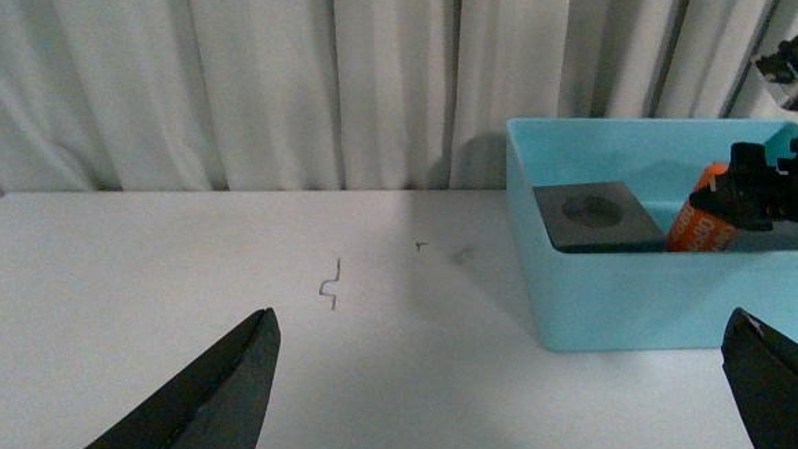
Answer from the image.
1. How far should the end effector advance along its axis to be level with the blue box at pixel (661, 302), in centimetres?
23.4
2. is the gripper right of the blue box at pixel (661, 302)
No
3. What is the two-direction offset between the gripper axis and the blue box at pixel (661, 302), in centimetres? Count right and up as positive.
15.4, -19.8
